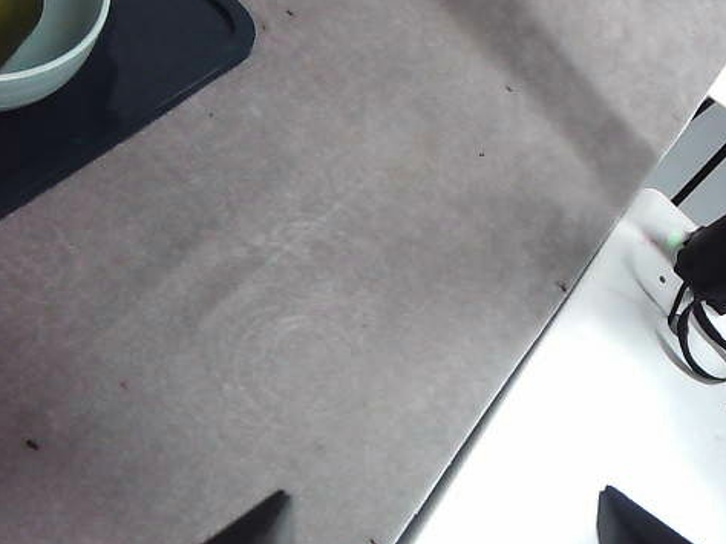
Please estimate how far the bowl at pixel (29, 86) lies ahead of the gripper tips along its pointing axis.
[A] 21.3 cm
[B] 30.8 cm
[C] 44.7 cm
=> [A] 21.3 cm
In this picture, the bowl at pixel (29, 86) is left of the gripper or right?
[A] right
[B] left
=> [B] left
